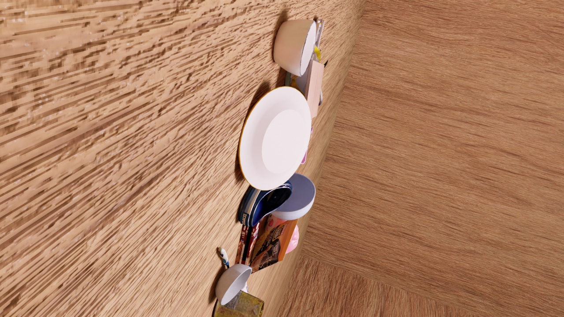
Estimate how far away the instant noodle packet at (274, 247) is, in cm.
115.5
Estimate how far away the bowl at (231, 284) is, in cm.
94.9
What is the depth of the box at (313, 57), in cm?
102.8
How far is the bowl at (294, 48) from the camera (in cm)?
85.0
